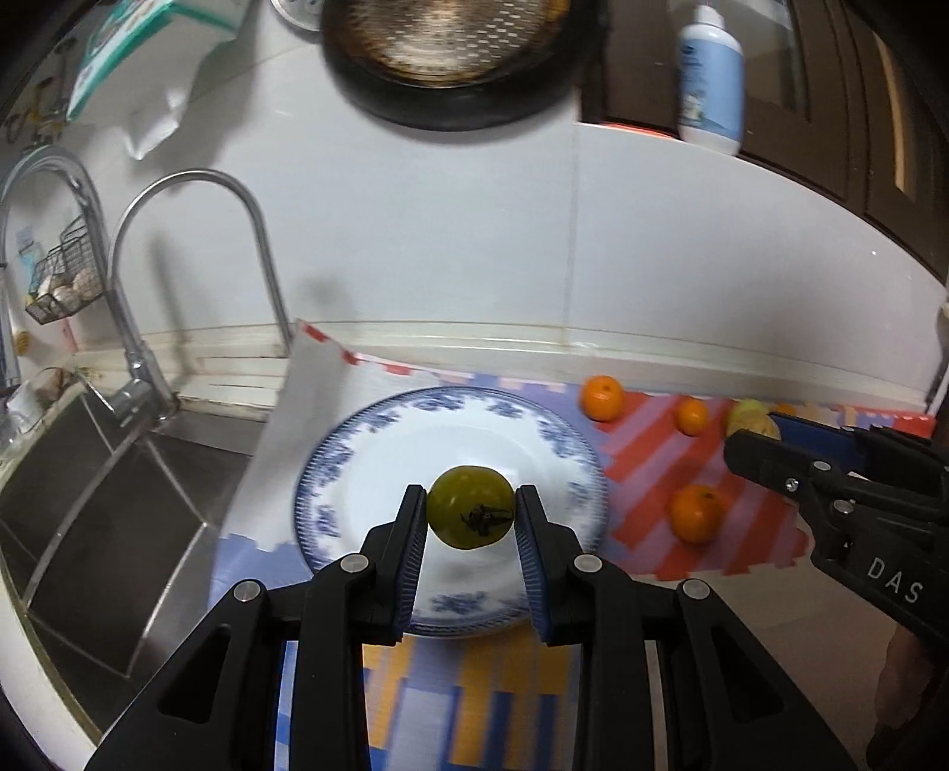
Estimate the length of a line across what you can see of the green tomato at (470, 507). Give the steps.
Actual size ~ 2.8 cm
Endpoints: (470, 465), (470, 549)
Apparent size = 549 - 465 = 84 px
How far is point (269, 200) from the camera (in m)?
0.28
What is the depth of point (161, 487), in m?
0.28
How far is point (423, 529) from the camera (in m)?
0.11
